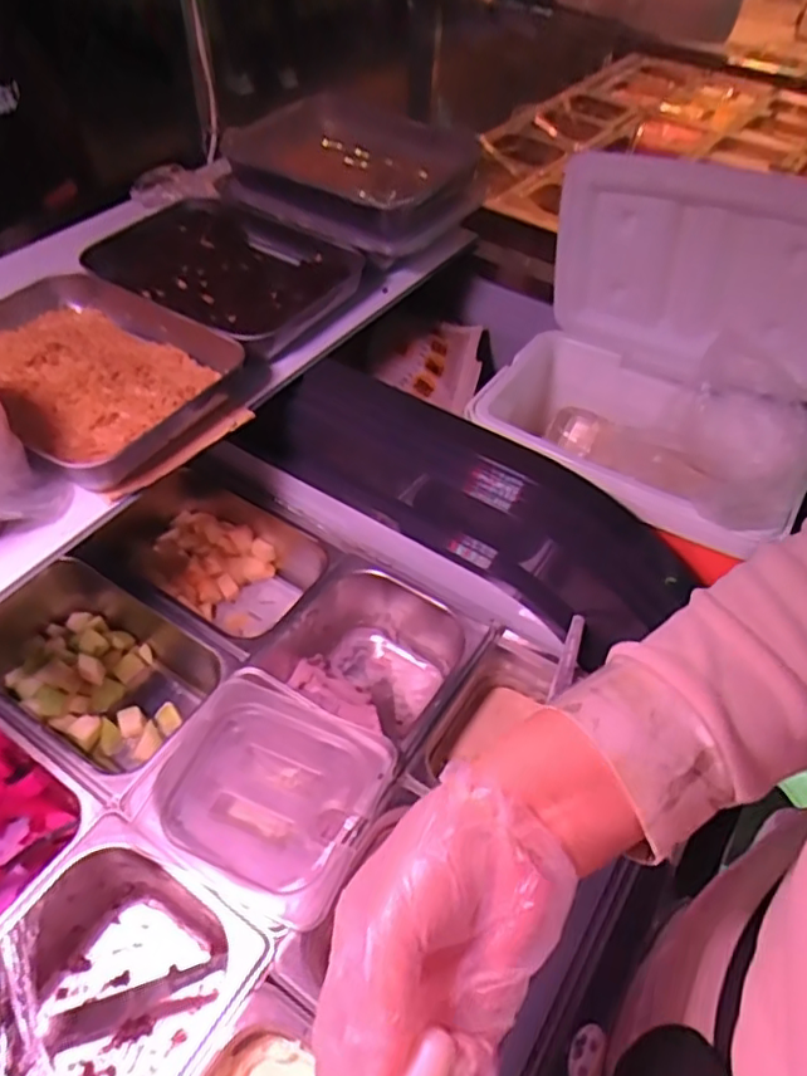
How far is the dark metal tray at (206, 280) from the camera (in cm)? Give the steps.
Endpoints: (81, 256), (364, 265)
Actual span: about 29.3 cm
Apparent span = sqrt((364 - 81)^2 + (265 - 256)^2) = 283 px
Focal length: about 720 px
Distance = focal length * actual span / apparent span = 720 * 29.3 / 283 = 74.5 cm
